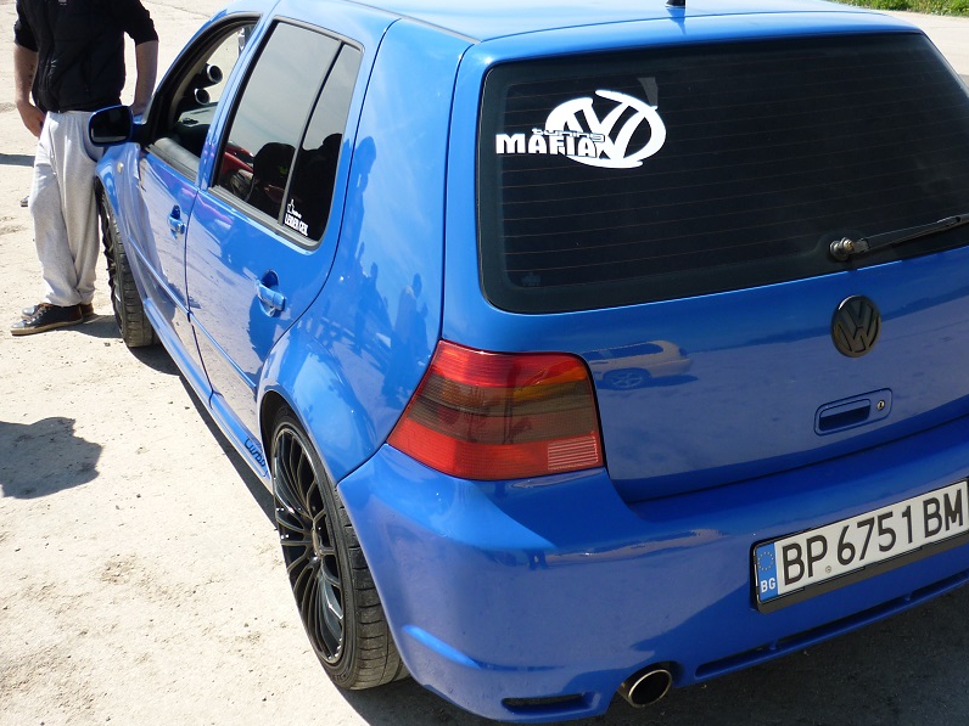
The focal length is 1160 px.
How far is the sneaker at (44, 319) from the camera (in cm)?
476.9
